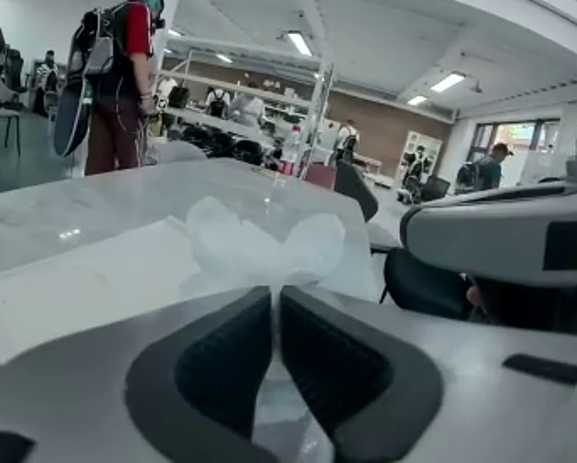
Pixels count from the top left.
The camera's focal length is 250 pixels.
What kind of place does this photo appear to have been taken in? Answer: An indoor workshop or lab
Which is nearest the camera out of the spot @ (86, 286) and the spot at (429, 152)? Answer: Out of the spot @ (86, 286) and the spot at (429, 152), closest to the camera is the spot @ (86, 286).
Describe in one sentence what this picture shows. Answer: A gripper with dark fingers faces a translucent whitish object on a pale table, with people wearing backpack-like gear and cluttered shelves in the room behind.
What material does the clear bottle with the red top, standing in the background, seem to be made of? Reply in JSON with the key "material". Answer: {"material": "plastic"}
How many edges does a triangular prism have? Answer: Nine
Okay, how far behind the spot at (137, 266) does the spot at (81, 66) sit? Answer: How much farther the spot at (81, 66) is than the spot at (137, 266) from the camera: 0.717 m.
